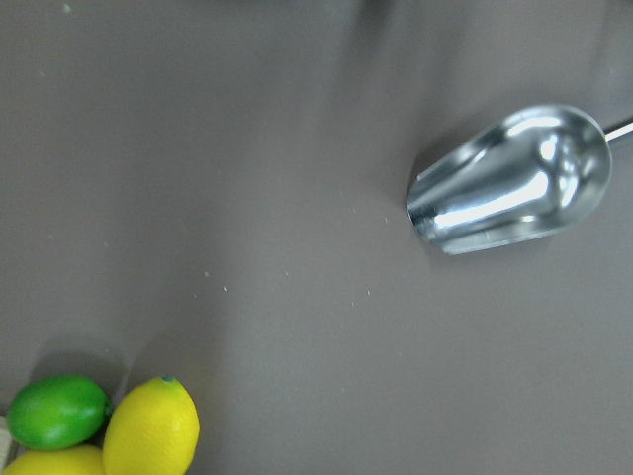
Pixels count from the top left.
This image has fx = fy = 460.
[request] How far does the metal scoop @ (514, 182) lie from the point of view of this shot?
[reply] I'd say 351 millimetres.
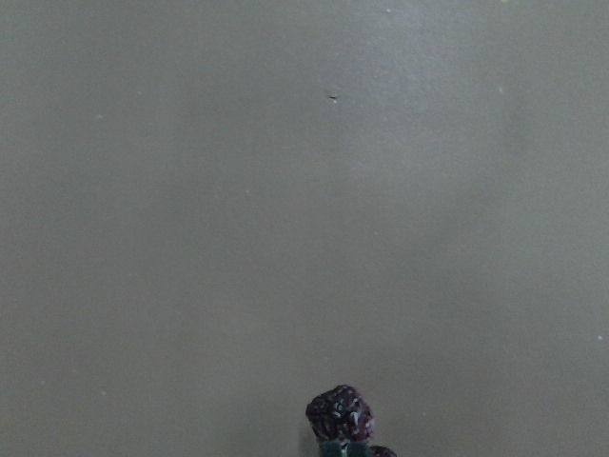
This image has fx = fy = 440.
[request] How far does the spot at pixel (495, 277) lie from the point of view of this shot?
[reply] I'd say 205 millimetres.
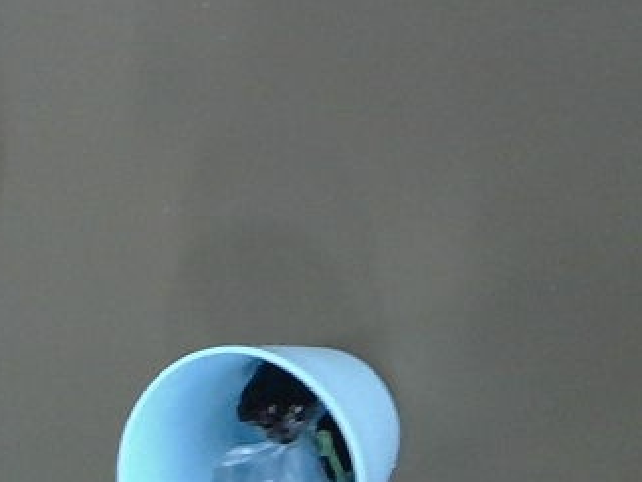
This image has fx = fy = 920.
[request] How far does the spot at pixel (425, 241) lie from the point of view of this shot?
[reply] I'd say 329 millimetres.
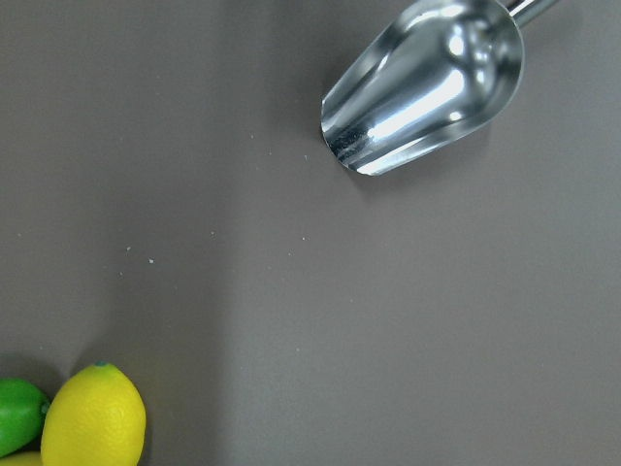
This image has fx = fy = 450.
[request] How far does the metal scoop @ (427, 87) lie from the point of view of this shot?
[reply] I'd say 320 millimetres.
